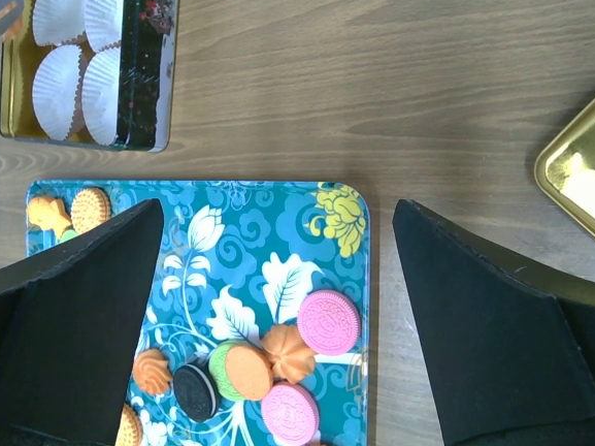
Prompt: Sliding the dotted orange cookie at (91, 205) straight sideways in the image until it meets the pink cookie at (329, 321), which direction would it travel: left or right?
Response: Right

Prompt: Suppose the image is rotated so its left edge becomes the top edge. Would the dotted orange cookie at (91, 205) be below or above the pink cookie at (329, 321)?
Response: Above

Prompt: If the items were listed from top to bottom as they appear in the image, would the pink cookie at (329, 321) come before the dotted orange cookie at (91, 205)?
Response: No

